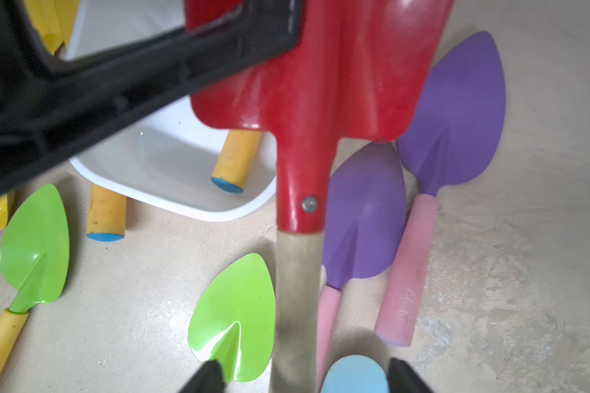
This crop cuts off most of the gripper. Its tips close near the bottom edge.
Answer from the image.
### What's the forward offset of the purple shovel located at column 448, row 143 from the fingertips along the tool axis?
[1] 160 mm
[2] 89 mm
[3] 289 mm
[1] 160 mm

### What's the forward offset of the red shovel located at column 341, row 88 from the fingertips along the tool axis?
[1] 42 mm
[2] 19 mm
[1] 42 mm

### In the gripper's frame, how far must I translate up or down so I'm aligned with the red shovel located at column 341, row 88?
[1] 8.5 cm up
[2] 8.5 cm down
[1] 8.5 cm up

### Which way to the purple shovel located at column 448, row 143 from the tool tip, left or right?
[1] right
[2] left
[1] right

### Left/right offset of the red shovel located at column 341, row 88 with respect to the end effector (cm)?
1.2 cm right

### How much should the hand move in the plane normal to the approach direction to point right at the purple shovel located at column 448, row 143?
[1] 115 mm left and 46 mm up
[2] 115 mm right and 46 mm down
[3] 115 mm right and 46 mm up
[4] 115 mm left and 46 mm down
[3] 115 mm right and 46 mm up

